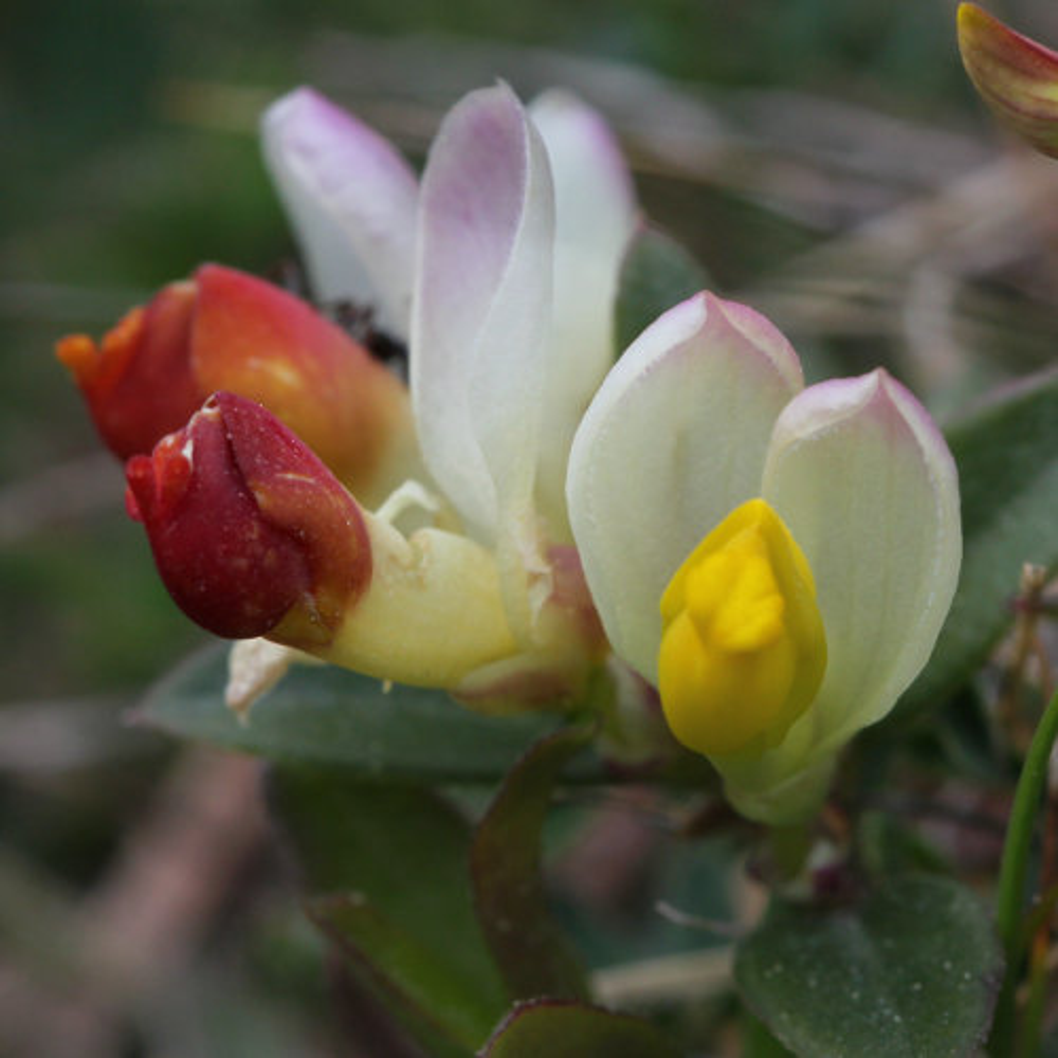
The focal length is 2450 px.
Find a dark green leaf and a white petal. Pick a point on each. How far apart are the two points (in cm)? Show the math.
Dark green leaf: at (350, 726), depth: about 8.1 cm
White petal: at (483, 305), depth: about 7.2 cm
Gap across the image: about 1.4 cm
Depth gap = 8.1 - 7.2 = 0.9 cm
Total distance = sqrt(gap across the image^2 + depth gap^2) = sqrt(1.4^2 + 0.9^2) = 1.7 cm
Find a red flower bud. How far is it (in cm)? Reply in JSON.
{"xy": [248, 367], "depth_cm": 7.6}
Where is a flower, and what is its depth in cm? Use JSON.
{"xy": [472, 403], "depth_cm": 7.0}
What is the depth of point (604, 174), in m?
0.085
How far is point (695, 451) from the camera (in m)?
0.068
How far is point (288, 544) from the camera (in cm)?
6.7
